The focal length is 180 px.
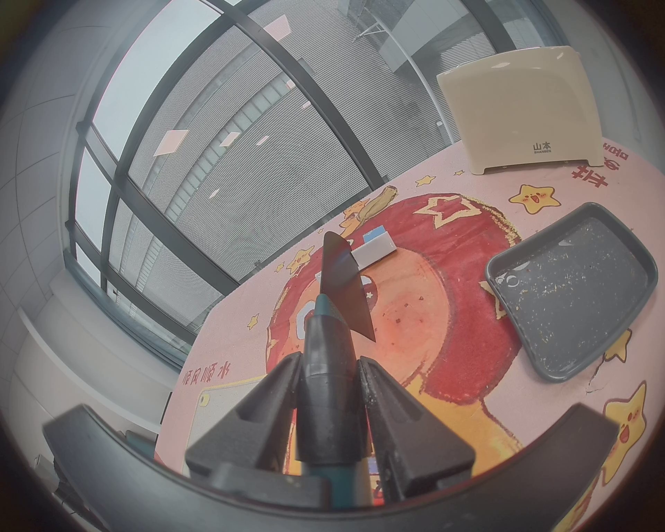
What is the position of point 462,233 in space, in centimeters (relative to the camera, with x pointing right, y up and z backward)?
(14.4, 3.6, -17.0)

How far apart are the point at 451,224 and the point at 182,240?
1702 mm

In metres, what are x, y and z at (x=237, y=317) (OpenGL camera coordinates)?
(-0.236, -0.130, -0.406)

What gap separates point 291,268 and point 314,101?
2.940ft

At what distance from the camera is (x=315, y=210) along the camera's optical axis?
3.979 feet

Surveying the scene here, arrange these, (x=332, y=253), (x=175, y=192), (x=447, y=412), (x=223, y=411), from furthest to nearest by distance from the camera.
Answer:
(x=175, y=192) → (x=223, y=411) → (x=332, y=253) → (x=447, y=412)

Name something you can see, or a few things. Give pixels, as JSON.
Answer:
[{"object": "dark tray", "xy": [574, 292]}]

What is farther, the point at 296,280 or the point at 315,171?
the point at 315,171

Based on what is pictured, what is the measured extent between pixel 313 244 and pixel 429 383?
0.352m

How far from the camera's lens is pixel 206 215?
3.859 feet

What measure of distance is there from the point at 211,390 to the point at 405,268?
385mm

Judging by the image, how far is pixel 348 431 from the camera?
5.3cm

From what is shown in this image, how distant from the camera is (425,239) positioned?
7.97 inches

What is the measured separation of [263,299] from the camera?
1.246 feet

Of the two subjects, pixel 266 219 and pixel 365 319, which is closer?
pixel 365 319

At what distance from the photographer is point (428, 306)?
0.146m

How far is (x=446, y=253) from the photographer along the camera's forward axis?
0.555 feet

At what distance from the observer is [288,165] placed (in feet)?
3.361
